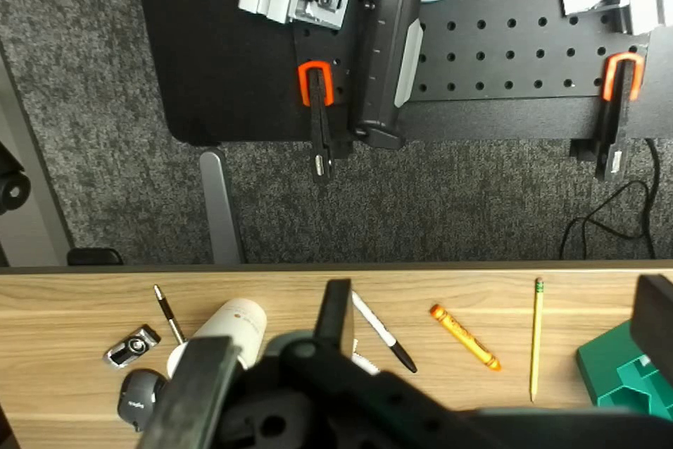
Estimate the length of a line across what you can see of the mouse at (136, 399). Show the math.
Physical size ≈ 7.4 cm
Opposite edges: (127, 422), (149, 369)
Apparent size = √((149 - 127)² + (422 - 369)²) = 57 px
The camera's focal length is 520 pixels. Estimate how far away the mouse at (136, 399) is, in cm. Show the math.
Depth = focal length × physical size / apparent size = 520 × 7.4 / 57 = 67.5 cm
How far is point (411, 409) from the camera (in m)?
0.090
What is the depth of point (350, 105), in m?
0.458
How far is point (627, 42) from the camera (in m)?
0.454
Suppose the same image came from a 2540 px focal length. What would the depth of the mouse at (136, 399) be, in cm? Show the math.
Depth = focal length × physical size / apparent size = 2540 × 7.4 / 57 = 329.8 cm
